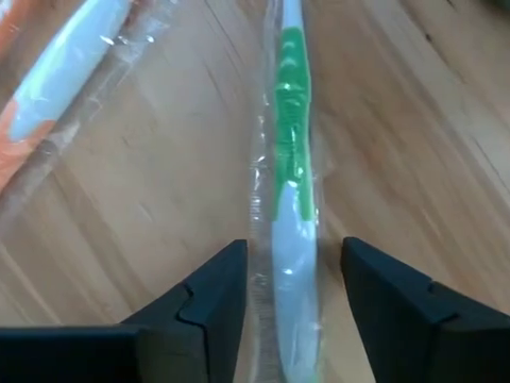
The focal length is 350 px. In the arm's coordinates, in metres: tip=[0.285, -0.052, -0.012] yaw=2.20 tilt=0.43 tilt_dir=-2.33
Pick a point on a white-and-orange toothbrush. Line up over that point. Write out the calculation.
White-and-orange toothbrush: pixel (66, 64)
Where the gripper would land: (301, 249)
Error right in the picture ≈ -0.075 m
Error up in the picture ≈ 0.058 m
Picture right, in the arm's axes = (cos(yaw), sin(yaw)) = (cos(2.20), sin(2.20)) = (-0.589, 0.808)
Picture up, in the arm's axes = (-sin(yaw), cos(yaw)) = (-0.808, -0.589)
Move = error right × picture right + error up × picture up = -0.075 × (-0.589, 0.808) + 0.058 × (-0.808, -0.589) = (-0.003, -0.095) m
Target = tip + move = (0.285, -0.052) + (-0.003, -0.095) = (0.282, -0.147) m
Length of the move = √((-0.003)² + (-0.095)²) = 0.095 m
Lined up to begin with (within 0.02 m)? 0.095 ≥ 0.02, so no
